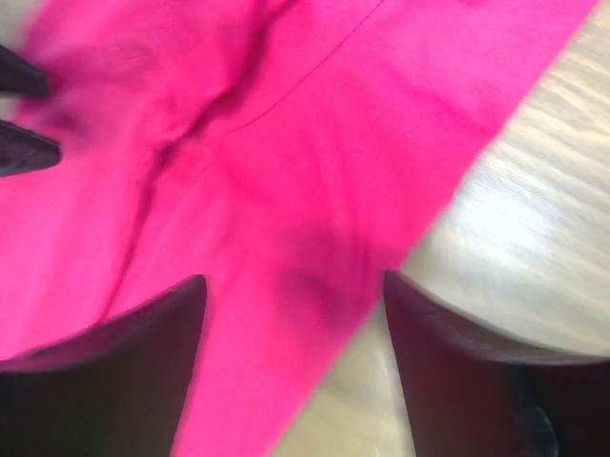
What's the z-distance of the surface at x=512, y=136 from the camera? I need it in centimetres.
16.1 cm.

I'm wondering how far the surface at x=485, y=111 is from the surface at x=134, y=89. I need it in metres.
0.159 m.

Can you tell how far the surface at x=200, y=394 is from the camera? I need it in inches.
8.4 in.

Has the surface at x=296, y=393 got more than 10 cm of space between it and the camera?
Yes.

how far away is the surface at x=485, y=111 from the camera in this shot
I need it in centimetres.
16.0 cm.

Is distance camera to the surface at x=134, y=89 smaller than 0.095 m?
No.

